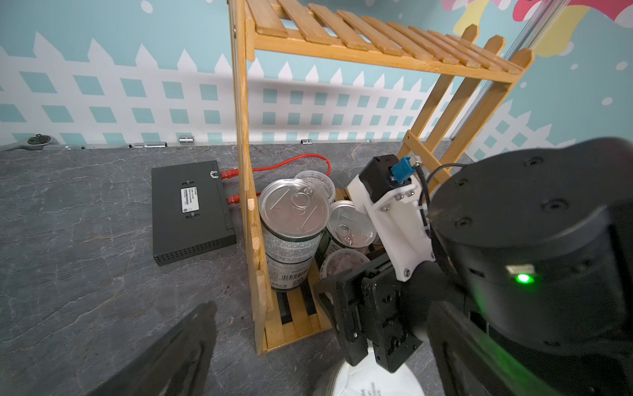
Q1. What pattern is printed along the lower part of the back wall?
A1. It shows a white picket fence with a lattice of crossing slats against a blue-green background.

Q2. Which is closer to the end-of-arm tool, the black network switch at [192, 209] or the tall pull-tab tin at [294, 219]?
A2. the tall pull-tab tin

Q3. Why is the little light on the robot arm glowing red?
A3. It isn't red; it's glowing green.

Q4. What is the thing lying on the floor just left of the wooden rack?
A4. It is a flat black electronic box with a white label on top.

